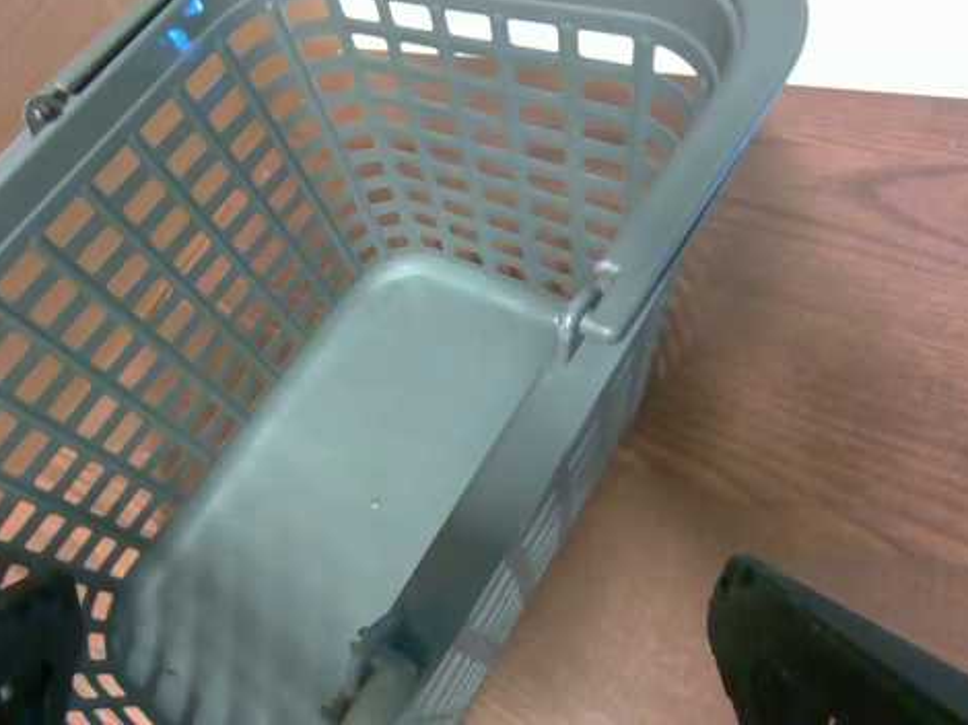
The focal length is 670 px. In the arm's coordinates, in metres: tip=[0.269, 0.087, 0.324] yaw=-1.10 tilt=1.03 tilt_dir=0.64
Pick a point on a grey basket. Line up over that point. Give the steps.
Grey basket: pixel (233, 373)
Where the gripper would land: (466, 653)
Offset right in the picture ≈ -0.190 m
Offset up in the picture ≈ 0.212 m
Picture right, in the arm's axes = (cos(yaw), sin(yaw)) = (cos(-1.10), sin(-1.10)) = (0.454, -0.891)
Picture up, in the arm's axes = (-sin(yaw), cos(yaw)) = (0.891, 0.454)
Move = offset right × picture right + offset up × picture up = -0.190 × (0.454, -0.891) + 0.212 × (0.891, 0.454) = (0.103, 0.266) m
Target = tip + move = (0.269, 0.087) + (0.103, 0.266) = (0.372, 0.353) m
Distance to move = √(0.103² + 0.266²) = 0.285 m
Lined up before the move (within 0.02 m)? 0.285 ≥ 0.02, so no
